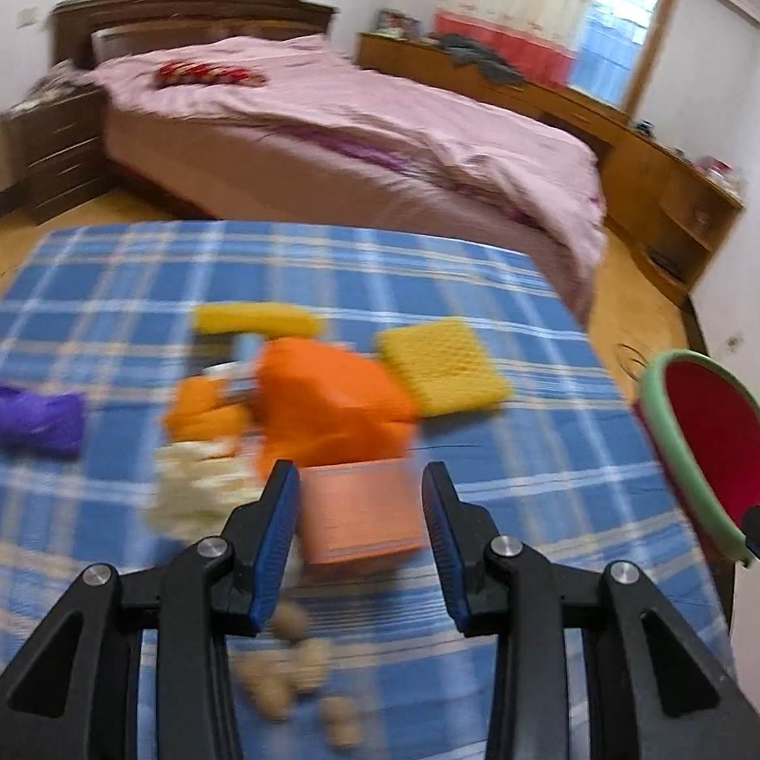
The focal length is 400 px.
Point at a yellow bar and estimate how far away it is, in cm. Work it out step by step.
Position in the image: (254, 321)
Edges: (193, 319), (323, 321)
Size in the image = sqrt((323 - 193)^2 + (321 - 319)^2) = 130 px
Physical size: about 7.9 cm
Depth = focal length * physical size / size in the image = 400 * 7.9 / 130 = 24.3 cm
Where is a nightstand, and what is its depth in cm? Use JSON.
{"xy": [57, 153], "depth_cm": 108.3}
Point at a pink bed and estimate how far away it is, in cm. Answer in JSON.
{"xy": [358, 127], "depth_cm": 87.1}
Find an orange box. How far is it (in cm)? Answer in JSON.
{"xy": [358, 514], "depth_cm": 15.7}
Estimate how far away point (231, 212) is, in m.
1.12
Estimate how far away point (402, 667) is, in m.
0.15
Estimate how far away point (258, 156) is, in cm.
95.9
